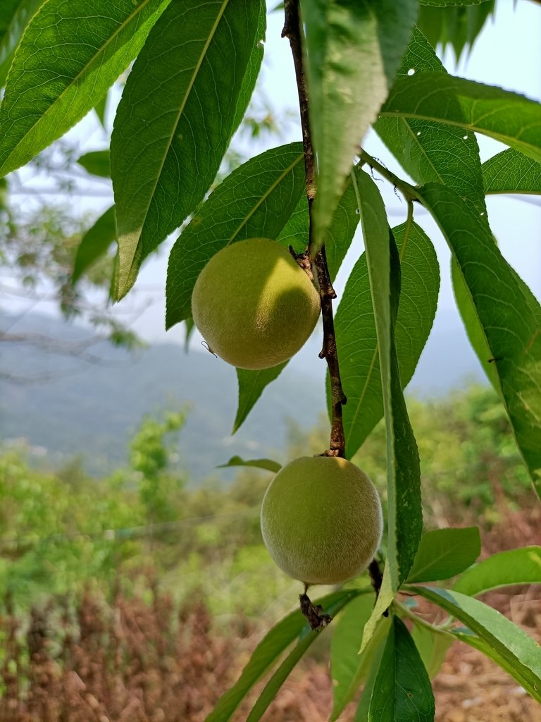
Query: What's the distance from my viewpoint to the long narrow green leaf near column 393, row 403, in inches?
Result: About 10.9 inches
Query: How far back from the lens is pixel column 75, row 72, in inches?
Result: About 13.4 inches
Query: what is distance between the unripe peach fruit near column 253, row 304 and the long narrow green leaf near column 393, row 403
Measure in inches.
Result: About 2.4 inches
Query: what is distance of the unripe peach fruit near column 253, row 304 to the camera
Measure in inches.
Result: About 12.3 inches
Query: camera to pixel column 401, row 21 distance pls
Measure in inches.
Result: About 9.7 inches
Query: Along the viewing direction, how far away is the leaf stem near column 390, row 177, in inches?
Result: About 13.4 inches
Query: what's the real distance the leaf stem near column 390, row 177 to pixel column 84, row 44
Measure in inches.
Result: About 4.4 inches
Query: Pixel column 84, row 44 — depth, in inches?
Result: About 13.2 inches
